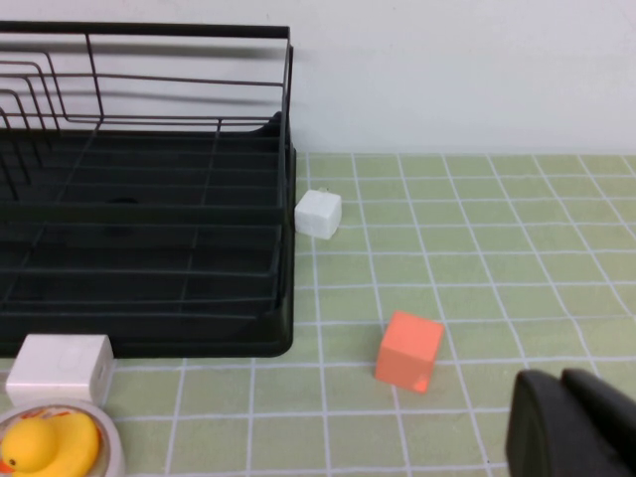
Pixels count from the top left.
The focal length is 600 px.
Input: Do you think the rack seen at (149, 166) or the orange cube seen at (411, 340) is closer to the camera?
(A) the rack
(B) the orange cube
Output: (B)
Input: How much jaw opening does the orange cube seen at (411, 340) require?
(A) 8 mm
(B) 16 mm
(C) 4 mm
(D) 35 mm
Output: (D)
